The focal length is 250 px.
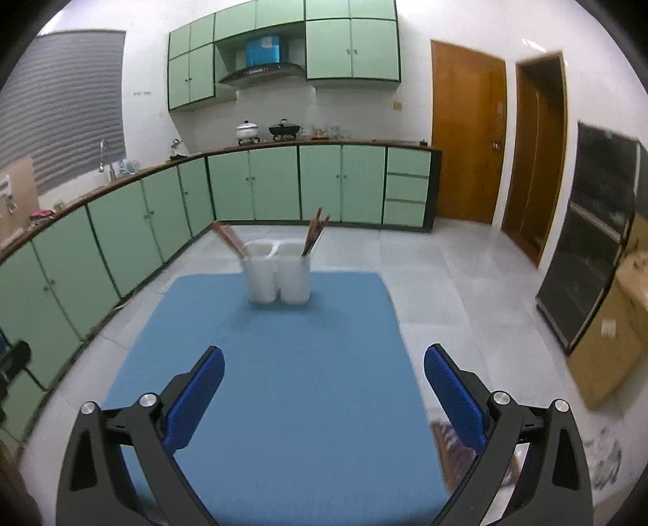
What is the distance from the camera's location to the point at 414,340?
1.10 meters

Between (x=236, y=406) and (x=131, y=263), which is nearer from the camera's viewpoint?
(x=236, y=406)

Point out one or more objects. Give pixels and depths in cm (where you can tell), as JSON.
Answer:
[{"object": "white two-cup utensil holder", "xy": [278, 275], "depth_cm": 52.9}, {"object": "dark glass cabinet", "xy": [587, 251]}, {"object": "blue table", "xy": [284, 384], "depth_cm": 37.6}, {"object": "cardboard box", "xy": [616, 336]}]

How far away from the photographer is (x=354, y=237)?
206.9cm

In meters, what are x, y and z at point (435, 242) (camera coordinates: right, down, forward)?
(0.967, -0.284, 1.988)

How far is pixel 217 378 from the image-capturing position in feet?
0.33

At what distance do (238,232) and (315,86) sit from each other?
162.9cm

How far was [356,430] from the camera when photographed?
1.007ft

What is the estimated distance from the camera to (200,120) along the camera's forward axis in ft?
7.53

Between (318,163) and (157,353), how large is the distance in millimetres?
1927

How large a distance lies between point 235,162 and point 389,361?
223.6 centimetres

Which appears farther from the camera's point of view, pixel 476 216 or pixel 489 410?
pixel 476 216

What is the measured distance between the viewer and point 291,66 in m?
1.55

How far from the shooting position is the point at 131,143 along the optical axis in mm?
1529

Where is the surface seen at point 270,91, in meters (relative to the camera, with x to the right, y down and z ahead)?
(-0.573, -1.960, 2.065)

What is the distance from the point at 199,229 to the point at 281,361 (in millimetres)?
2135

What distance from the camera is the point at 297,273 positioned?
51.5 centimetres

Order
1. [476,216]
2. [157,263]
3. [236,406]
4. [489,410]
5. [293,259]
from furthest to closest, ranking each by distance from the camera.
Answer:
[476,216], [157,263], [293,259], [236,406], [489,410]
